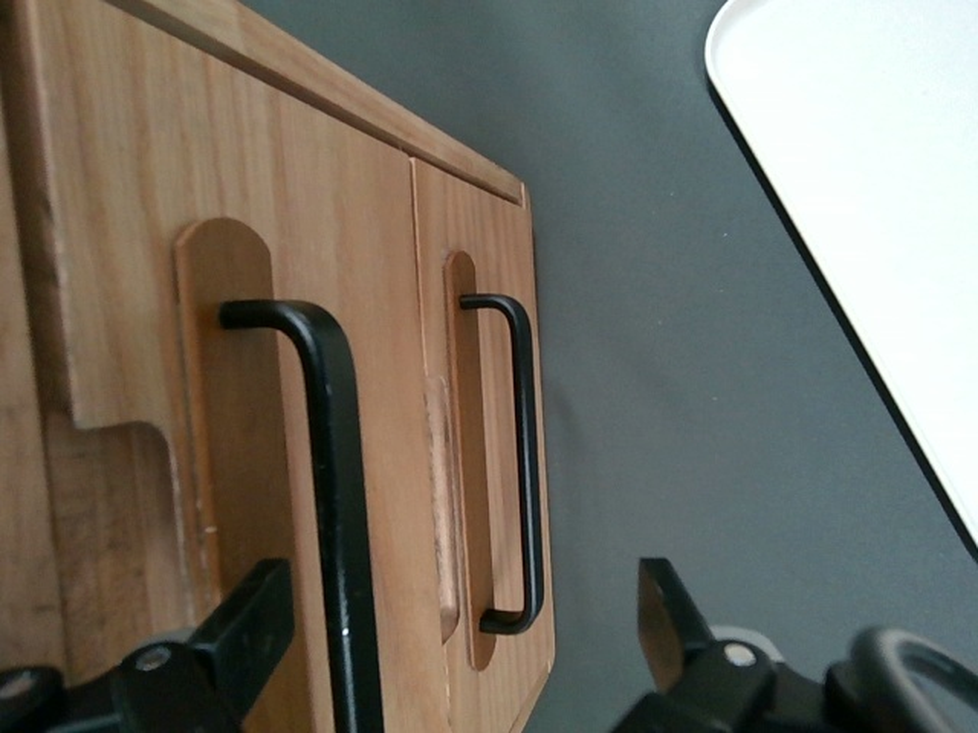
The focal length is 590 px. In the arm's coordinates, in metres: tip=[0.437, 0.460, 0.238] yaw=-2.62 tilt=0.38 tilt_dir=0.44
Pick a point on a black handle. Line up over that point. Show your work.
Black handle: pixel (497, 622)
Spot straight below the gripper: (626, 407)
Offset right in the image ≈ -0.042 m
Offset up in the image ≈ -0.090 m
Image right, in the arm's axes = (cos(yaw), sin(yaw)) = (cos(-2.62), sin(-2.62)) = (-0.867, -0.498)
Image up, in the arm's axes = (-sin(yaw), cos(yaw)) = (0.498, -0.867)
Move = offset right * image right + offset up * image up = -0.042 * (-0.867, -0.498) + (-0.090) * (0.498, -0.867) = (-0.008, 0.099) m
New position = tip + move = (0.437, 0.460) + (-0.008, 0.099) = (0.429, 0.559) m
Distance to move = sqrt((-0.008)^2 + 0.099^2) = 0.099 m
Lined up already (within 0.02 m)? 0.099 >= 0.02, so no
